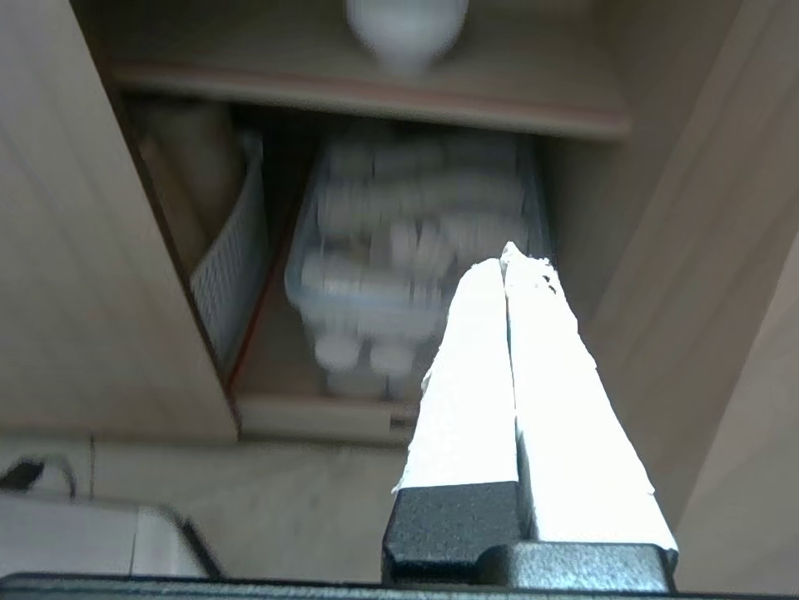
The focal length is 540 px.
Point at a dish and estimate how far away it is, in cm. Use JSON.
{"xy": [407, 25], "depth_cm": 45.0}
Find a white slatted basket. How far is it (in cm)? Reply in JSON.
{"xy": [228, 267], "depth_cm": 68.4}
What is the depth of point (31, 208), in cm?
41.1
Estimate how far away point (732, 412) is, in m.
0.33
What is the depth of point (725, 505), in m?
0.34
